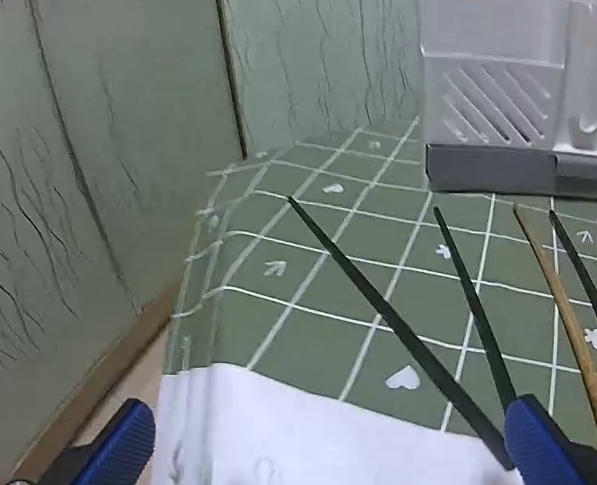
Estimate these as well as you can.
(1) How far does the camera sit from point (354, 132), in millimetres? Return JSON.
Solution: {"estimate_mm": 432}
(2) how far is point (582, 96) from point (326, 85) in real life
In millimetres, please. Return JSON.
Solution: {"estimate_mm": 641}
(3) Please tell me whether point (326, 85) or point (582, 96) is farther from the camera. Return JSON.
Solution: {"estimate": "point (326, 85)"}
